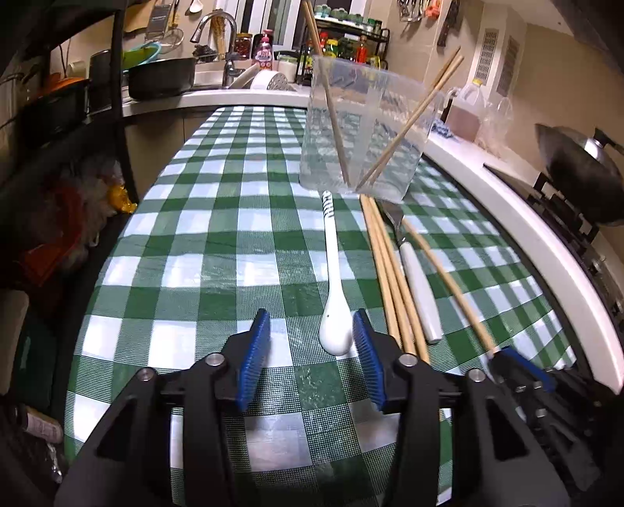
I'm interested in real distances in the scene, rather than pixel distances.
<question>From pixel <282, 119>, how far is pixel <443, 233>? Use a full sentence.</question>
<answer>The estimated distance from pixel <443, 233> to pixel <282, 119> is 46.9 cm.</answer>
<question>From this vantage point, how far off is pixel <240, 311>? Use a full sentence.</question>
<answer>Pixel <240, 311> has a depth from the camera of 14.7 cm.</answer>
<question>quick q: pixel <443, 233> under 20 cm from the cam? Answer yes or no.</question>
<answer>no</answer>
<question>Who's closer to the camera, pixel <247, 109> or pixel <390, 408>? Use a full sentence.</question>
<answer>Of pixel <247, 109> and pixel <390, 408>, the camera is closer to pixel <390, 408>.</answer>
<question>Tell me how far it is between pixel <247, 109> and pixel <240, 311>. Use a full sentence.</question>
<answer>The Euclidean distance from pixel <247, 109> to pixel <240, 311> measures 64.1 cm.</answer>
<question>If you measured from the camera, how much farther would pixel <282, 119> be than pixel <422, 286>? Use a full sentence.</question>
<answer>The depth offset of pixel <282, 119> relative to pixel <422, 286> is 34.7 cm.</answer>
